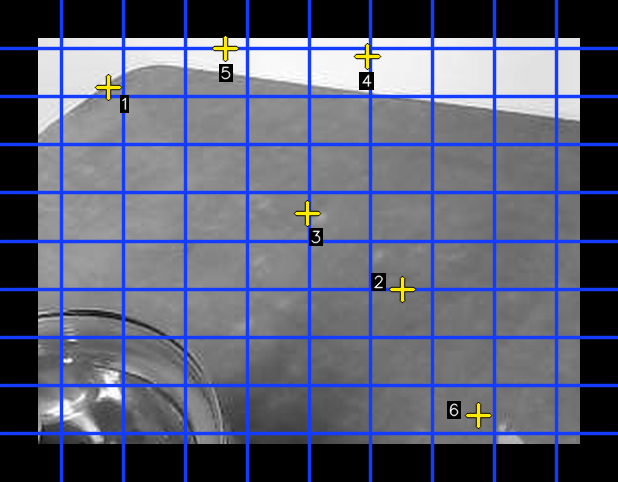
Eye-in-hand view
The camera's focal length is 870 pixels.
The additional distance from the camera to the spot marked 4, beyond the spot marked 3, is 13 centimetres.
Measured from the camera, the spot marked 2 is 70 centimetres away.
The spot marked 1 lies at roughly 112 centimetres from the camera.
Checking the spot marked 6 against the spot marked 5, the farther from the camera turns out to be the spot marked 5.
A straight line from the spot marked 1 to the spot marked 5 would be 17 centimetres long.
